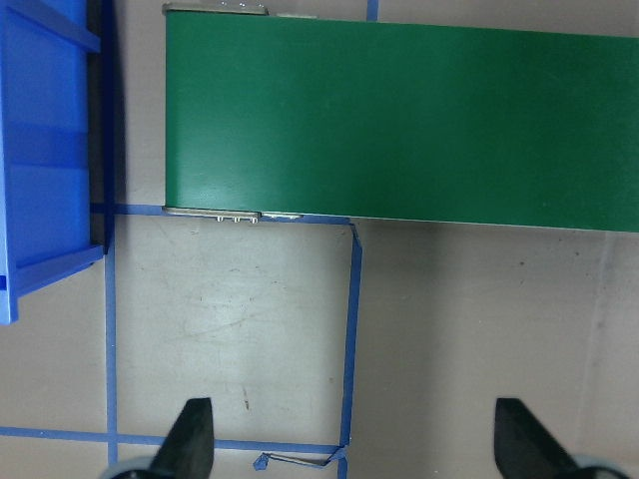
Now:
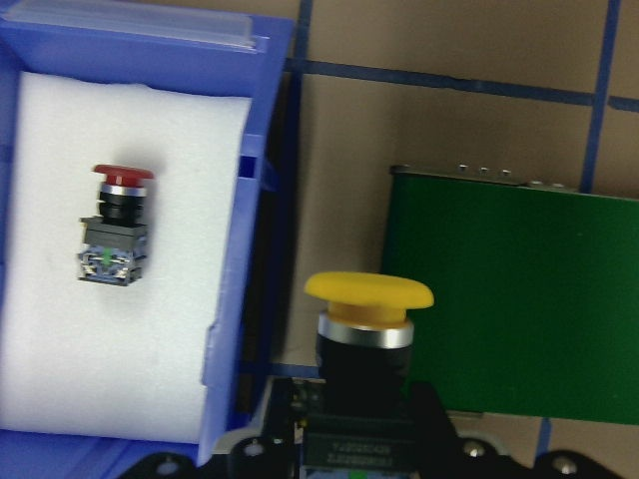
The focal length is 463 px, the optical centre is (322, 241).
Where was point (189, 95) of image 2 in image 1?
out of view
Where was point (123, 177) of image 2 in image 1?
out of view
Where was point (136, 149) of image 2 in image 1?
out of view
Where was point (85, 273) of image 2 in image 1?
out of view
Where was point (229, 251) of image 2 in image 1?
out of view
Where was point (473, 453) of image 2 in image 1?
on the gripper
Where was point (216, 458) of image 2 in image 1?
on the gripper
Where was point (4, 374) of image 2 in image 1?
out of view
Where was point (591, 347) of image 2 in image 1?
[348, 156]
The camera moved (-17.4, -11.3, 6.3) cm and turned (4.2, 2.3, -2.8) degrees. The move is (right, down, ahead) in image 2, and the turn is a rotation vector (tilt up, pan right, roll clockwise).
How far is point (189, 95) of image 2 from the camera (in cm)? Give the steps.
In image 1: out of view, so can't triangulate
Estimated depth: about 32.6 cm
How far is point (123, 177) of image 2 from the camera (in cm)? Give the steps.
In image 1: out of view, so can't triangulate
Estimated depth: about 30.1 cm
